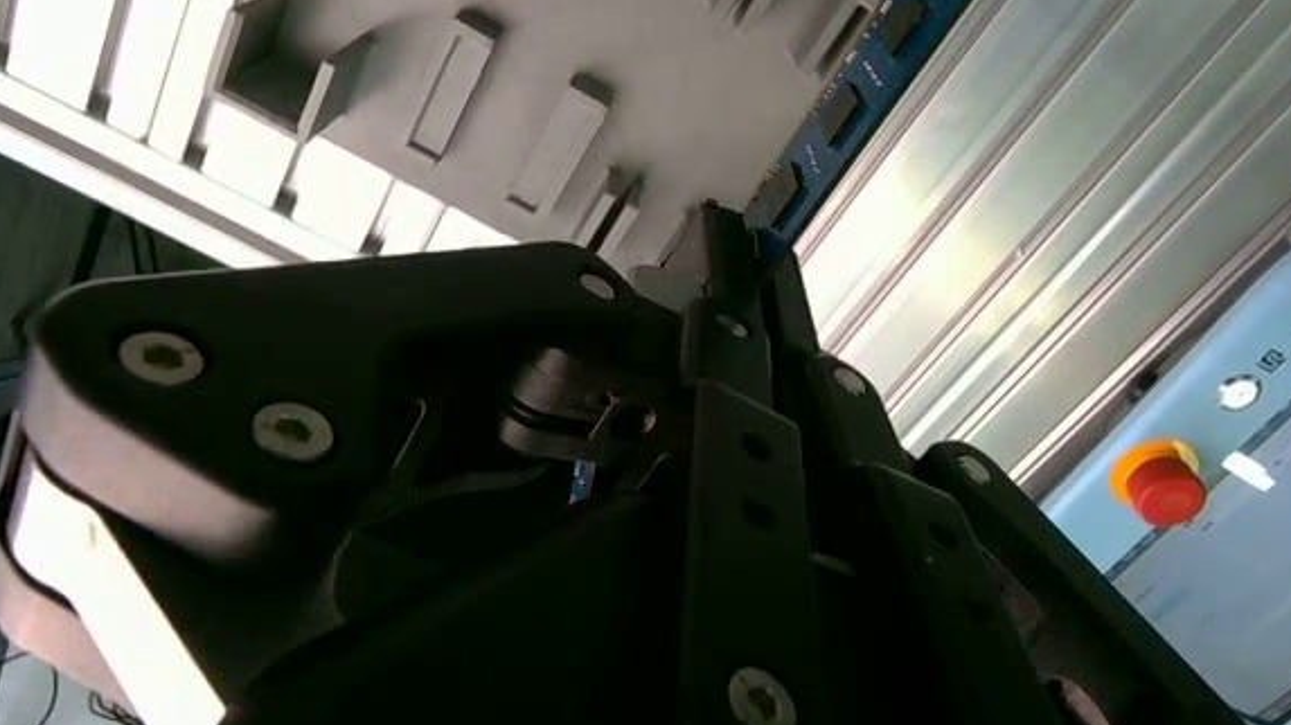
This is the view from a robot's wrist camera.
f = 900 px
To grasp the red button near (1168,494), the gripper must open about 0.029 meters.
Seen from the camera, the red button near (1168,494) lies at a depth of 0.369 meters.
